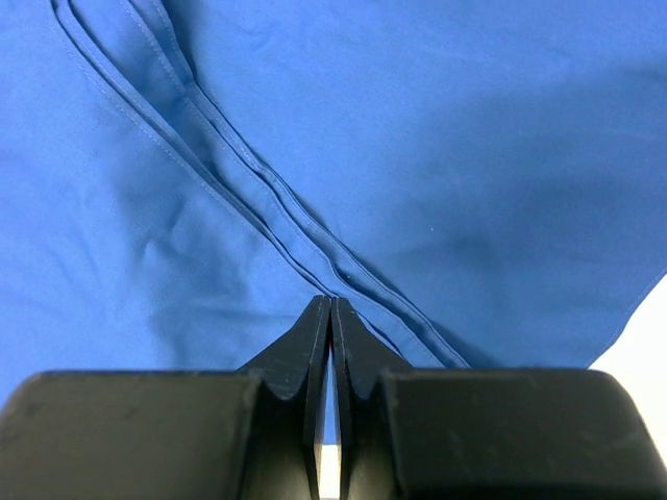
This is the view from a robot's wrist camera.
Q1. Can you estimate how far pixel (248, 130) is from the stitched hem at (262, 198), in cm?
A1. I'd say 3.2 cm.

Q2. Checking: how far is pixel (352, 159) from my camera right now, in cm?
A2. Looks like 18.4 cm.

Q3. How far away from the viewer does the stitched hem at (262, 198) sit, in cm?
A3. Estimated at 19.7 cm.

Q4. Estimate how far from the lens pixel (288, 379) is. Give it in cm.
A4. 7.4 cm or so.

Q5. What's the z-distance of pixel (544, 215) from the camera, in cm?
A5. Estimated at 17.8 cm.

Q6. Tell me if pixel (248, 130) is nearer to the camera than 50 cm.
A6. Yes.

